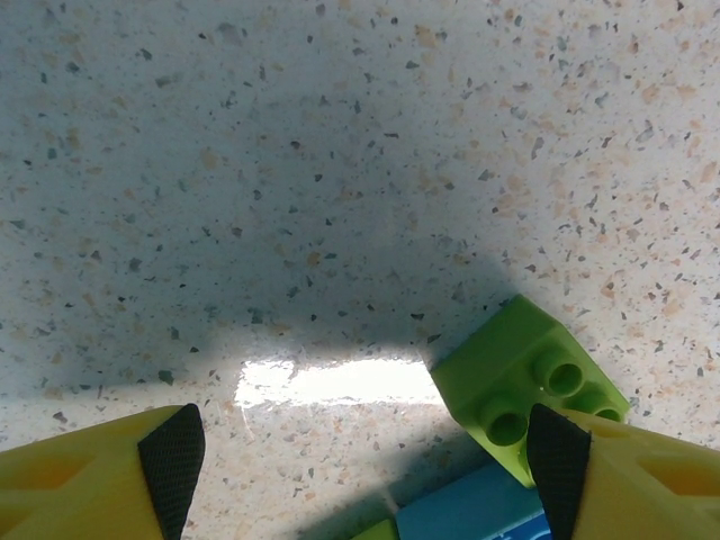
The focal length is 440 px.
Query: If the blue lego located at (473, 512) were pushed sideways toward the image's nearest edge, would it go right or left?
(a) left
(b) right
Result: (b) right
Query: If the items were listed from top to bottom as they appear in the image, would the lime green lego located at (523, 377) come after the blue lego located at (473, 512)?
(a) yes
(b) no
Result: (b) no
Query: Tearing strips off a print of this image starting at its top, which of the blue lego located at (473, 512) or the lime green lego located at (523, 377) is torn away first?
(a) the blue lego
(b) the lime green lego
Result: (b) the lime green lego
